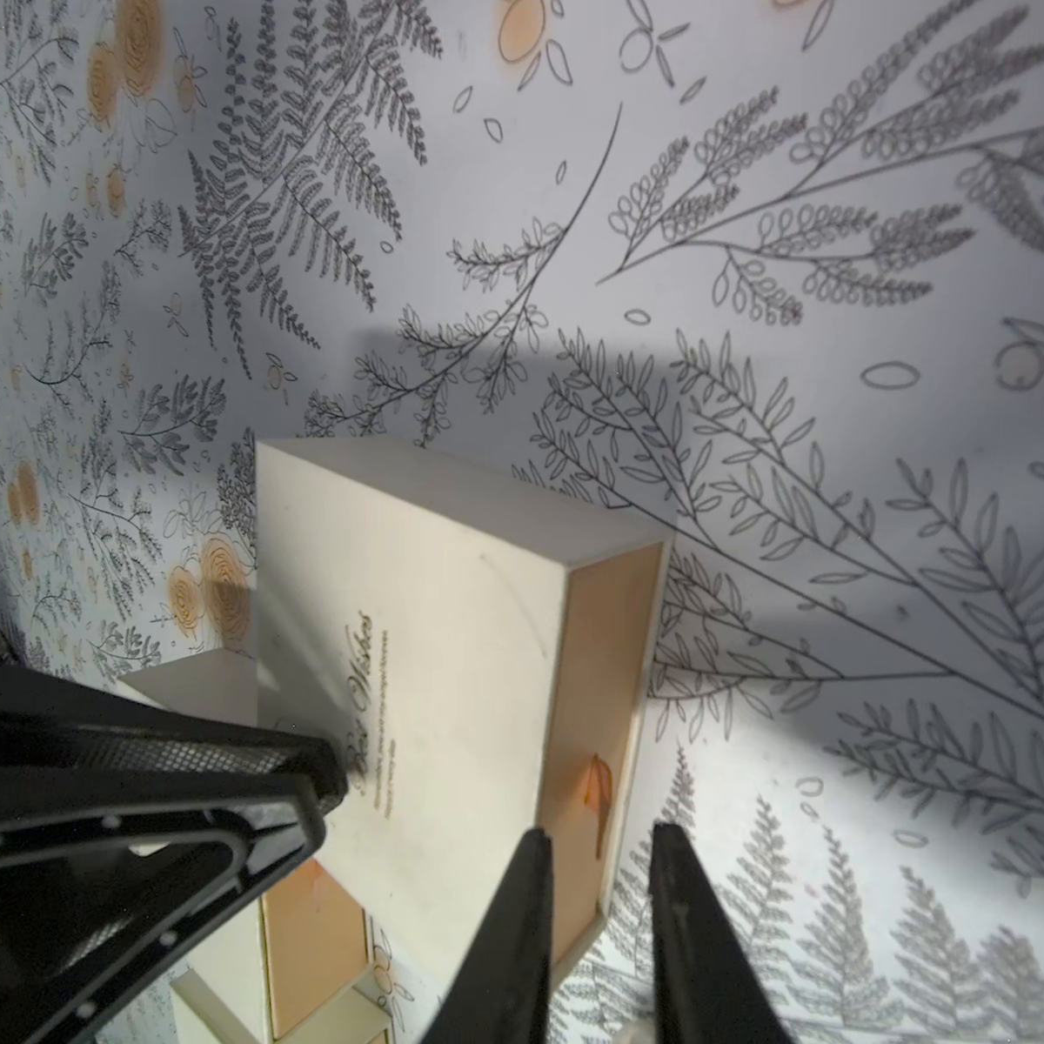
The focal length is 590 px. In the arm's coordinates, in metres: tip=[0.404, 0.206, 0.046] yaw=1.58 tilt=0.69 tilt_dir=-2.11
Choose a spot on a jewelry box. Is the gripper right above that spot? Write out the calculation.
Jewelry box: at (441, 632)
Going straight down, the gripper lands at: (690, 770)
Gap right in the picture ≈ -0.033 m
Gap up in the picture ≈ 0.030 m
Picture right, in the arm's axes = (cos(yaw), sin(yaw)) = (cos(1.58), sin(1.58)) = (-0.009, 1.000)
Picture up, in the arm's axes = (-sin(yaw), cos(yaw)) = (-1.000, -0.009)
Move = gap right × picture right + gap up × picture up = -0.033 × (-0.009, 1.000) + 0.030 × (-1.000, -0.009) = (-0.030, -0.033) m
Target = tip + move = (0.404, 0.206) + (-0.030, -0.033) = (0.374, 0.173) m
Distance to move = √((-0.030)² + (-0.033)²) = 0.045 m
Lined up (within 0.02 m)? 0.045 ≥ 0.02, so no
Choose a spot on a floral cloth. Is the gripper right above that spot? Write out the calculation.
Floral cloth: at (928, 454)
Going straight down, the gripper lands at: (690, 770)
Gap right in the picture ≈ 0.040 m
Gap up in the picture ≈ 0.061 m
Picture right, in the arm's axes = (cos(yaw), sin(yaw)) = (cos(1.58), sin(1.58)) = (-0.009, 1.000)
Picture up, in the arm's axes = (-sin(yaw), cos(yaw)) = (-1.000, -0.009)
Move = gap right × picture right + gap up × picture up = 0.040 × (-0.009, 1.000) + 0.061 × (-1.000, -0.009) = (-0.061, 0.039) m
Target = tip + move = (0.404, 0.206) + (-0.061, 0.039) = (0.343, 0.245) m
Distance to move = √((-0.061)² + 0.039²) = 0.072 m
Lined up (within 0.02 m)? 0.072 ≥ 0.02, so no
